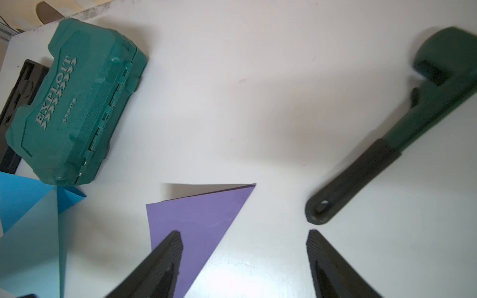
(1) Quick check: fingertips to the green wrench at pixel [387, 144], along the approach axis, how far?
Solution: 3.6 in.
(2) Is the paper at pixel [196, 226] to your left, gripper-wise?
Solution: Yes.
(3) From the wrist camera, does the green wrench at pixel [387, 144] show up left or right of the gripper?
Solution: Right.
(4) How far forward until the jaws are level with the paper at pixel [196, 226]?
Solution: 3.5 in.
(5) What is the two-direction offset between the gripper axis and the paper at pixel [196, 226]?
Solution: Left: 2.3 in, down: 3.8 in.
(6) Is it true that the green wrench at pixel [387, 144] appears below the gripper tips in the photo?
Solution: No.
